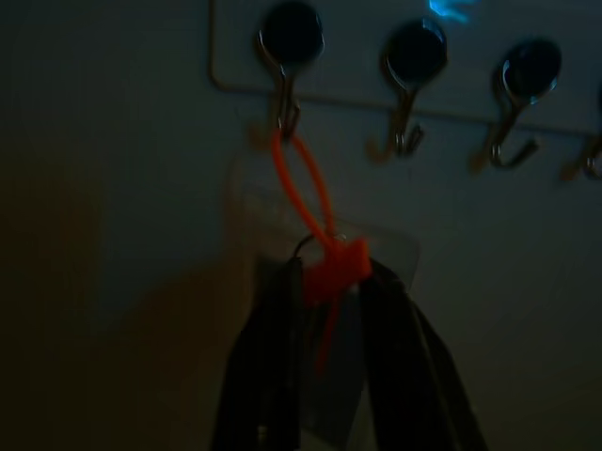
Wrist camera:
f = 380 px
Operator: Depth to the spot at pixel <543, 81>, please. Reply in plain English.
Robot: The scene depth at the spot at pixel <543, 81> is 13.0cm.
Operator: From where the camera is, is the spot at pixel <529, 111> the more distant one compared to the spot at pixel <336, 245>? Return a boolean.
Robot: true
Operator: Measure the straight-line distance from the spot at pixel <543, 81> to the spot at pixel <492, 159>. Reply in plain English.
Robot: In the real scene, the spot at pixel <543, 81> and the spot at pixel <492, 159> are separated by 3.0cm, point to point.
Operator: What's the distance between the spot at pixel <467, 179> and the spot at pixel <532, 146>? Reply in plain English.
Robot: Straight-line distance, the spot at pixel <467, 179> to the spot at pixel <532, 146>: 2.6cm.
Operator: What distance separates the spot at pixel <532, 146> from the camera? Reply in plain English.
Robot: From the lens, the spot at pixel <532, 146> is about 13.6cm away.
Operator: Give me the depth of the spot at pixel <492, 159>. Reply in plain English.
Robot: Relative to the camera, the spot at pixel <492, 159> sits at a depth of 13.7cm.
Operator: Depth estimate for the spot at pixel <427, 230>, please. Reply in plain English.
Robot: The camera is separated from the spot at pixel <427, 230> by 14.3cm.
